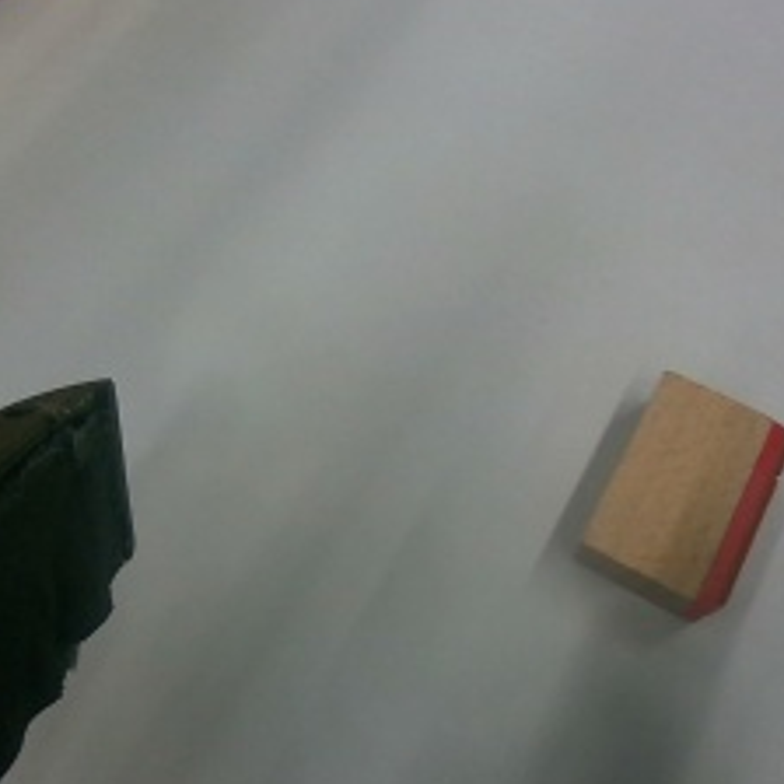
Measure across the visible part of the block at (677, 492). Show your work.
Actual size ≈ 2.4 cm
Opposite edges: (619, 463), (754, 531)
Apparent size = √((754 - 619)² + (531 - 463)²) = 151 px
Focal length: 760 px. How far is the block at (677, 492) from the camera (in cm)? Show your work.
Depth = focal length · actual size / apparent size = 760 · 2.4 / 151 = 12.1 cm
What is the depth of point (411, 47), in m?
0.190
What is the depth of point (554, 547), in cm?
13.8
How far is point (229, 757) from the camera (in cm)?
12.8
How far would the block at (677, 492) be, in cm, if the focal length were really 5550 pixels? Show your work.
Depth = focal length · actual size / apparent size = 5550 · 2.4 / 151 = 88.2 cm
